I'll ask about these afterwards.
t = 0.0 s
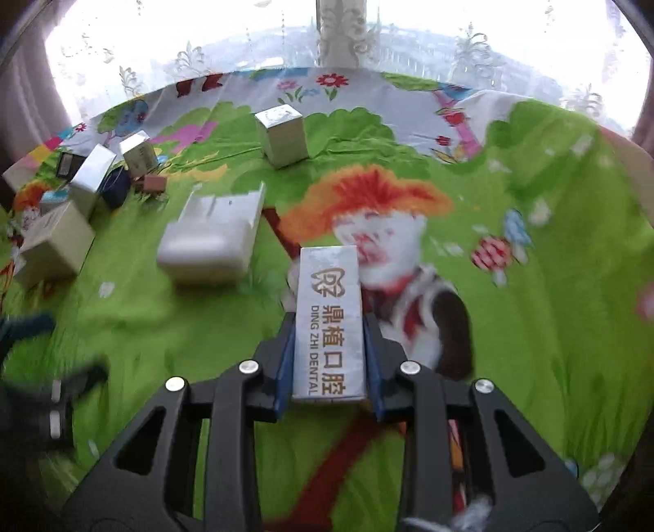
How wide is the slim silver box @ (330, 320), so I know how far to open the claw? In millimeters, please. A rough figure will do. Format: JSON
{"answer_mm": 30}
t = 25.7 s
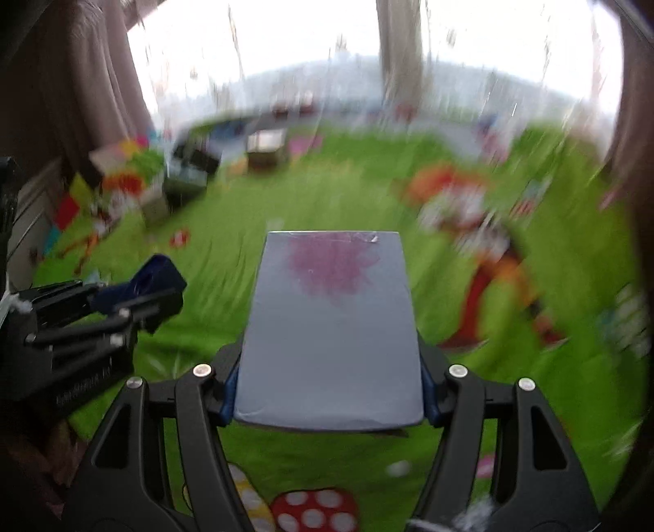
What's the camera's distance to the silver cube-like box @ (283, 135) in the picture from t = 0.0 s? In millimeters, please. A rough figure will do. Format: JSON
{"answer_mm": 193}
